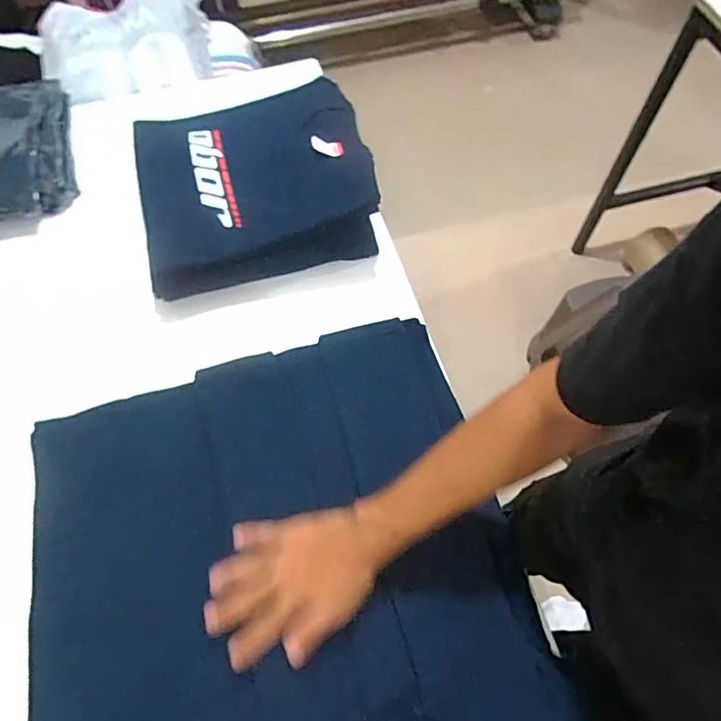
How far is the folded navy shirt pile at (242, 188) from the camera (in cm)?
78.7
